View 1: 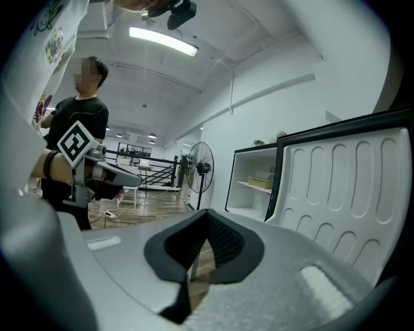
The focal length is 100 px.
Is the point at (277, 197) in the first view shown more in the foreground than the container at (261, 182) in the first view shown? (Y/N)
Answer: Y
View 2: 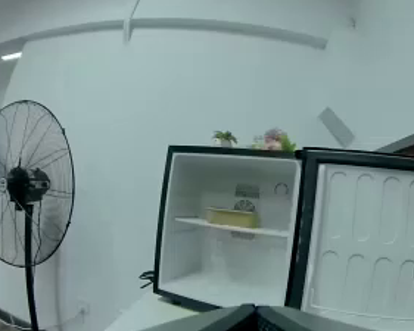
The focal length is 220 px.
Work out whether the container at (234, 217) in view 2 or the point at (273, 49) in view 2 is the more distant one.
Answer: The point at (273, 49) in view 2
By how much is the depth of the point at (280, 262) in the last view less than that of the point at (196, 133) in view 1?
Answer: 2.41 m
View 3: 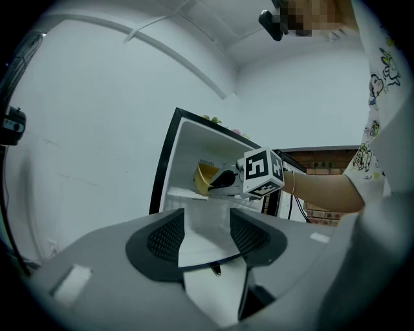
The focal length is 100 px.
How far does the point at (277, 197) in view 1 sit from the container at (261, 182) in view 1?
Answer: About 0.24 m
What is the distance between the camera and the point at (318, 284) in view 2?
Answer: About 0.40 m
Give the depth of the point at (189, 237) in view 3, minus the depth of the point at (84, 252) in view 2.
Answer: -0.81 m
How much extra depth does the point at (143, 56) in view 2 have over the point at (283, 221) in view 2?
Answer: About 0.63 m
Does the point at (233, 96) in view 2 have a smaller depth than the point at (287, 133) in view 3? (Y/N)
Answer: N
